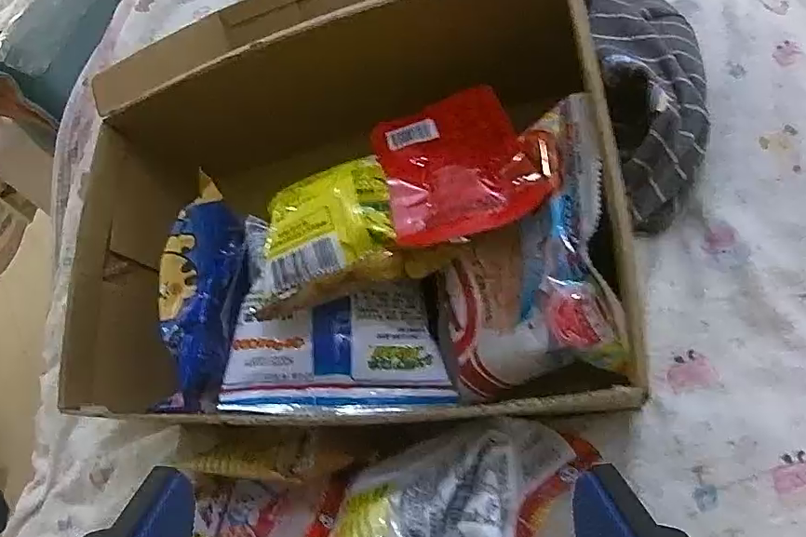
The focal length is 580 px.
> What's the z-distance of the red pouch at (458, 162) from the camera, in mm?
I'd estimate 237 millimetres.
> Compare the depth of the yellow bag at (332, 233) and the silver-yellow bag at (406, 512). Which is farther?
Looks like the yellow bag.
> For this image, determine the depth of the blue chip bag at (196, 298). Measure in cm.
Estimated at 25.5 centimetres.
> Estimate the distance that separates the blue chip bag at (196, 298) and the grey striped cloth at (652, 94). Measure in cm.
Looks like 23.6 centimetres.
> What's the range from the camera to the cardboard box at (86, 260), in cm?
The depth is 29.7 centimetres.
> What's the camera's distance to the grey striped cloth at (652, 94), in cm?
Somewhere near 23.7 centimetres.
